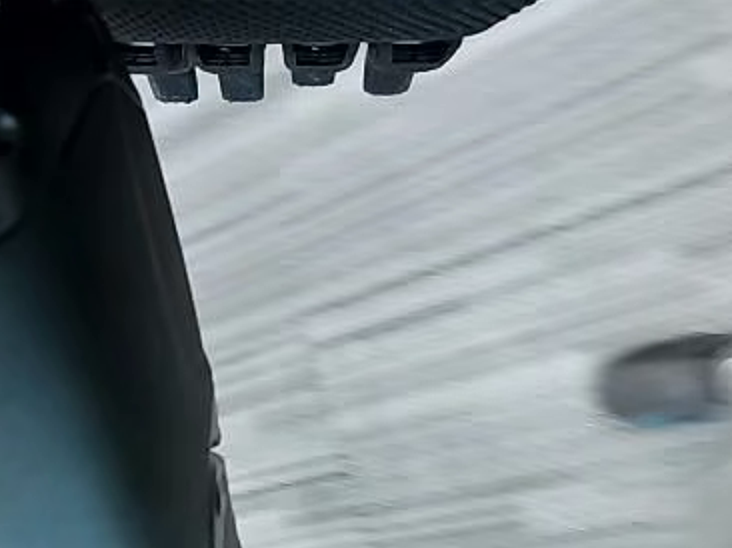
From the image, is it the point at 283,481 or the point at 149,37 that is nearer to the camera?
the point at 149,37

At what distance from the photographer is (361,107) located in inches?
26.18

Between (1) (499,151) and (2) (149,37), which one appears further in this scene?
(1) (499,151)

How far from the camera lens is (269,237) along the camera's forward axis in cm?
70.6

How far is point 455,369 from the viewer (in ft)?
2.049

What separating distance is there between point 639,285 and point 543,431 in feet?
0.517

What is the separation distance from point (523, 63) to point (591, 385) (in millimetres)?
310

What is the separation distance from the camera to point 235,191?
2.378 ft

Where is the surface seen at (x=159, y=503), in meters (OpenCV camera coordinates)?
(-0.026, 0.028, 0.075)

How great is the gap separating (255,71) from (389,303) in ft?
1.772

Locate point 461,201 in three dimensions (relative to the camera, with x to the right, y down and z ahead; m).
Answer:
(0.094, -0.075, 0.623)

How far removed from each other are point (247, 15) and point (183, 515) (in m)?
0.065

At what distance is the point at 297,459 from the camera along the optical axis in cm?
68.5

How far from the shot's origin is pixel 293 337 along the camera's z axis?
69.1 cm

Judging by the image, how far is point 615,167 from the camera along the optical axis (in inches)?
22.62

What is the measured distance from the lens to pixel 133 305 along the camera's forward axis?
0.064 meters

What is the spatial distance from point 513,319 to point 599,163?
0.538 ft

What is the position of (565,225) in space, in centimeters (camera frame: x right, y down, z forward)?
(18.3, -4.7, 58.9)

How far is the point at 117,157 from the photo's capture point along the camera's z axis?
0.060 metres
